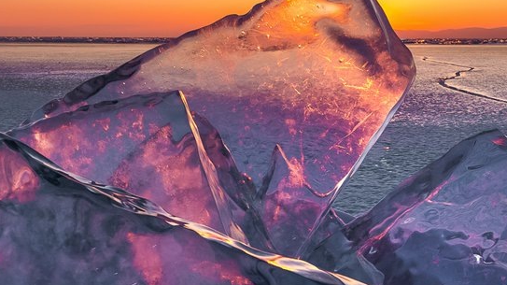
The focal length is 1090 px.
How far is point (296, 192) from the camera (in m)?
2.003
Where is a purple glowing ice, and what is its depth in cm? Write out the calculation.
Position in the image: (281, 91)
Endpoints: (33, 118), (409, 84)
Span in pixels = √((409 − 33)² + (118 − 84)²) = 378 px
Actual span ≈ 71.5 cm
Depth = focal length × actual span ÷ span in pixels = 1090 × 71.5 ÷ 378 = 206.2 cm
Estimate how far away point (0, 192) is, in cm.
138.4
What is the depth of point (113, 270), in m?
1.363
